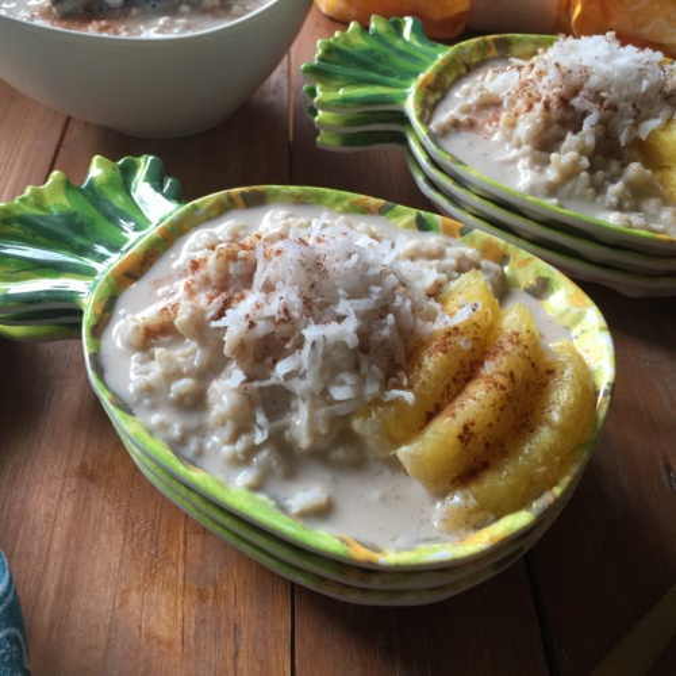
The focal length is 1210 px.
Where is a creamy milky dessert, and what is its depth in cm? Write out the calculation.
Location: (325, 364)
Edge pixels: (114, 315), (580, 425)
Apparent size = sqrt((580 - 114)^2 + (425 - 315)^2) = 479 px
True size ≈ 13.4 cm
Depth = focal length * true size / apparent size = 1210 * 13.4 / 479 = 33.8 cm
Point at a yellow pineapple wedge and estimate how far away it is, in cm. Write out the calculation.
Location: (481, 407)
Edge pixels: (425, 486), (537, 329)
Apparent size = sqrt((537 - 425)^2 + (486 - 329)^2) = 193 px
True size ≈ 5.1 cm
Depth = focal length * true size / apparent size = 1210 * 5.1 / 193 = 32.0 cm
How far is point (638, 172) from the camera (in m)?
0.421
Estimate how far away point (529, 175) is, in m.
0.421
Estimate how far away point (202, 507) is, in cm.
31.8
